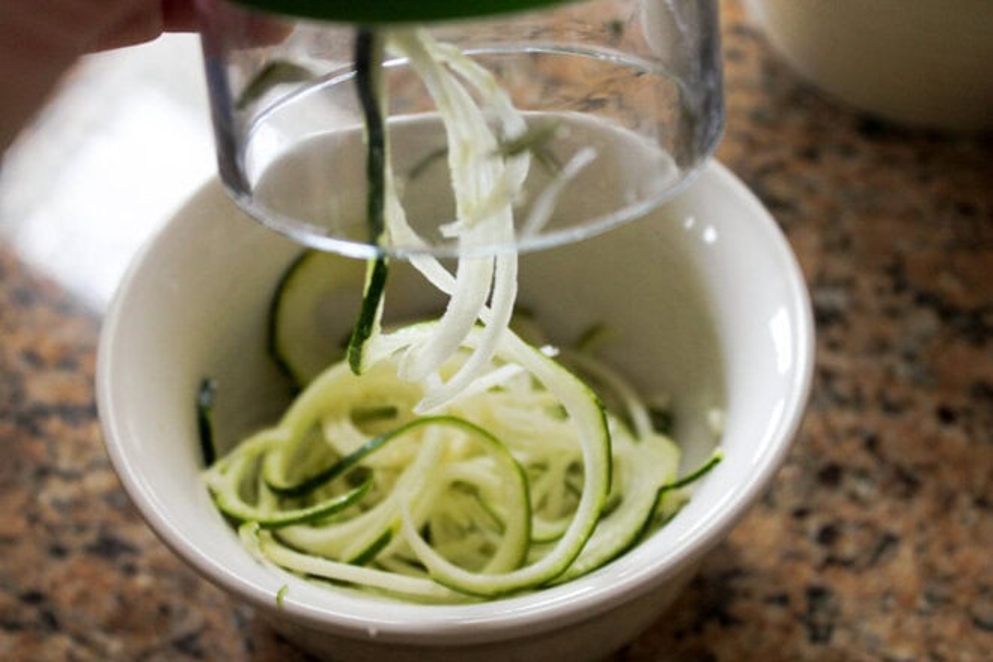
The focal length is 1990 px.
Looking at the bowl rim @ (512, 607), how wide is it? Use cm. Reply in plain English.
The real-world width of the bowl rim @ (512, 607) is close to 12.3 cm.

